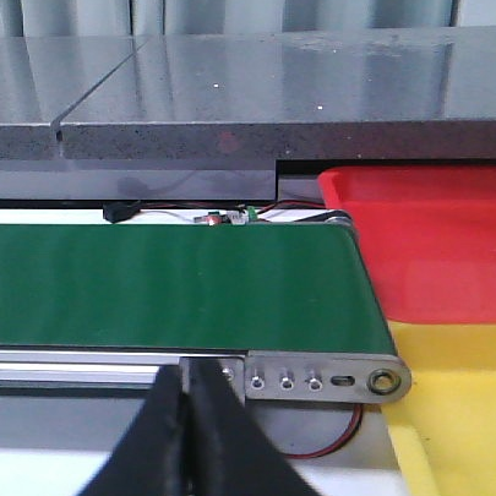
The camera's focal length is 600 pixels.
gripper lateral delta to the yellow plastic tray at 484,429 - right: 17 cm
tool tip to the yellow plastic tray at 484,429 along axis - 19 cm
